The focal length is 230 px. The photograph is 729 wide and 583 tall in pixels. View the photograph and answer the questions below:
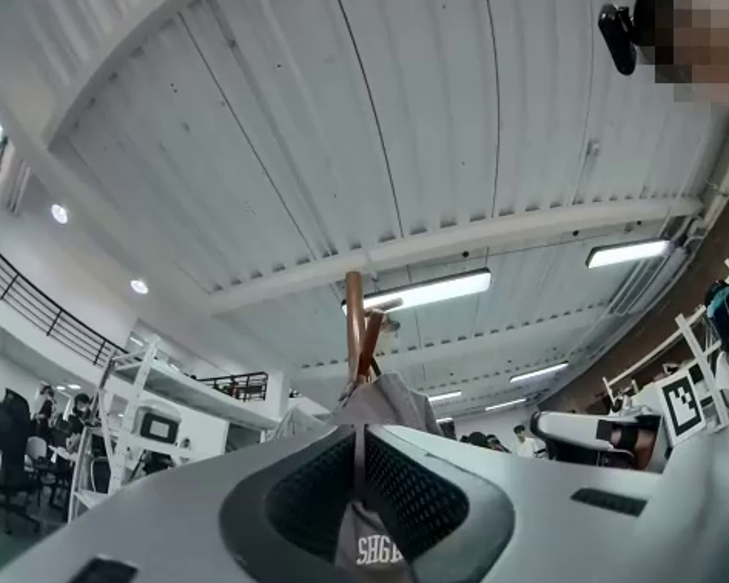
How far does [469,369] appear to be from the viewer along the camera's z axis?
396.9cm

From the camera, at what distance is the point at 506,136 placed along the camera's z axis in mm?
1221

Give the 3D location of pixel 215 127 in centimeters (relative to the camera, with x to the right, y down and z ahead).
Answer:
(-86.5, -98.2, 108.3)

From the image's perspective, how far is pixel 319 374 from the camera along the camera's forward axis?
11.171 ft

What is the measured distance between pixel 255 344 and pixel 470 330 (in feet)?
9.540

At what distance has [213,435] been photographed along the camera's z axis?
3.493 m

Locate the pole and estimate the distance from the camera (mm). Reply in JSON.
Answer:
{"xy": [352, 321], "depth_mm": 375}

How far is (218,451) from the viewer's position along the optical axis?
3.370 metres

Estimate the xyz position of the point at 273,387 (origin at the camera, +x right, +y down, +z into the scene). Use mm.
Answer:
(-1231, 1296, 2867)

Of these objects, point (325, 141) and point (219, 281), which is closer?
point (325, 141)

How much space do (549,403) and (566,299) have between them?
3.714m

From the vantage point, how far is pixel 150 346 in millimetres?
984

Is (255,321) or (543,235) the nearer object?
(543,235)

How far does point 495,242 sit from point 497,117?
0.894 meters

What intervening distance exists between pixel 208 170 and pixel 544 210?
252.6 cm

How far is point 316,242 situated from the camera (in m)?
1.798

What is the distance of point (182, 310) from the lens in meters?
1.980

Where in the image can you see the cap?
[372,551]

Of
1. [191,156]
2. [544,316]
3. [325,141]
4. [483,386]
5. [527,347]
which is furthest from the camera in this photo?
[483,386]
